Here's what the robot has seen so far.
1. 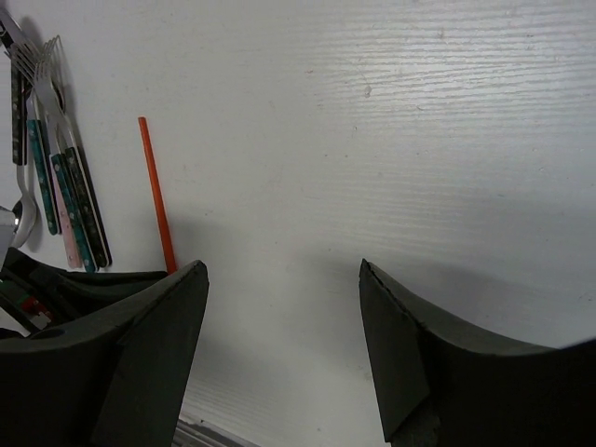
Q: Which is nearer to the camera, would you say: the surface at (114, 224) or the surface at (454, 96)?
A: surface at (454, 96)
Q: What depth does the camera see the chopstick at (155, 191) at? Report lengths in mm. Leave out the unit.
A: 305
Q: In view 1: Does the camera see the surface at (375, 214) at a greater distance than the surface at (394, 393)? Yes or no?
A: yes
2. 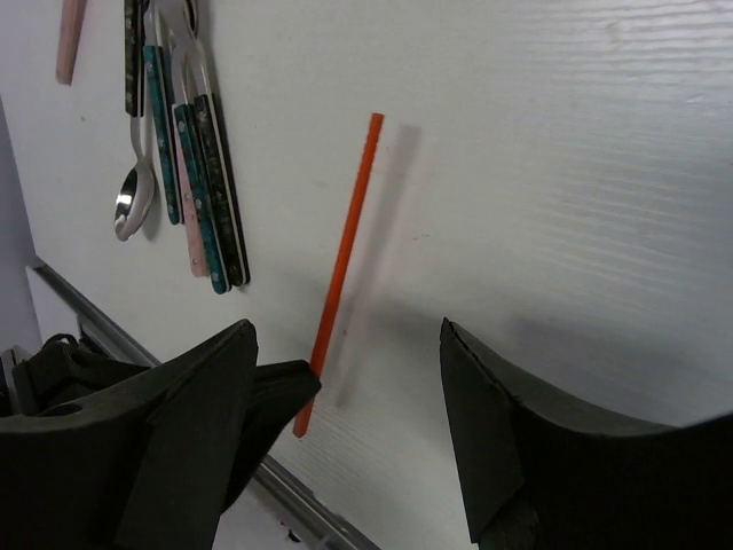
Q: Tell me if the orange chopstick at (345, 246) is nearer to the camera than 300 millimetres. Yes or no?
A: yes
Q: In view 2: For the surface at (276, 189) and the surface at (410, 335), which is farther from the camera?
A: surface at (276, 189)
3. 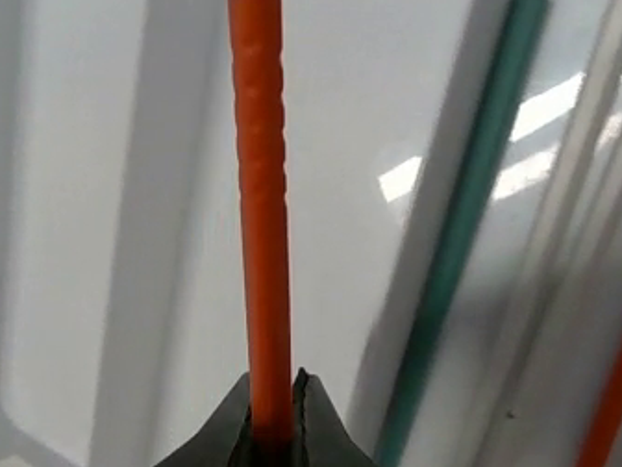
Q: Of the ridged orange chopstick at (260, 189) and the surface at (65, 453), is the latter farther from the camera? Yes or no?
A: yes
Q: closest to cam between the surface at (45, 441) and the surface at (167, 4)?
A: surface at (167, 4)
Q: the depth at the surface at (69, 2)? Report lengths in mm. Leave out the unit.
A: 233
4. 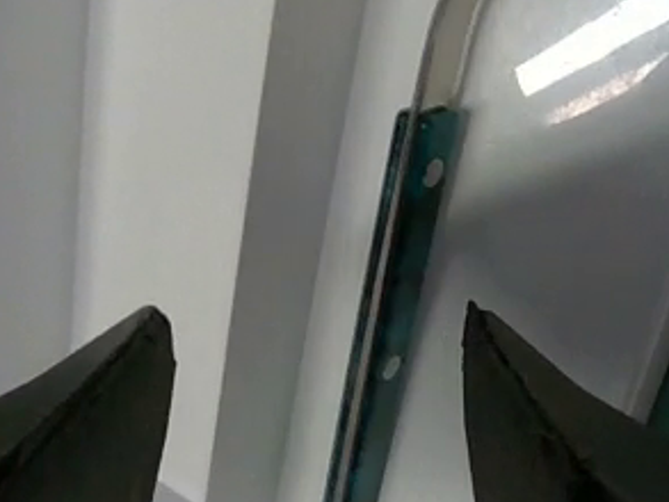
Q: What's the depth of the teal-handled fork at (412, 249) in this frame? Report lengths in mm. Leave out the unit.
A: 186
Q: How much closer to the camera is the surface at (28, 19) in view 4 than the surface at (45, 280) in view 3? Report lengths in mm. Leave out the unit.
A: 52
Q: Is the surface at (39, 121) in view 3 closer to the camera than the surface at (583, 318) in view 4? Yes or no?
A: no
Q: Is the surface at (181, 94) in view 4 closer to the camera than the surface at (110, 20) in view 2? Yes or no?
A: yes
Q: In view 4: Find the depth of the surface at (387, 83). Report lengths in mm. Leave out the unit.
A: 184
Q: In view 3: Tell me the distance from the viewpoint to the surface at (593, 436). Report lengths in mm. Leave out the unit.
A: 174
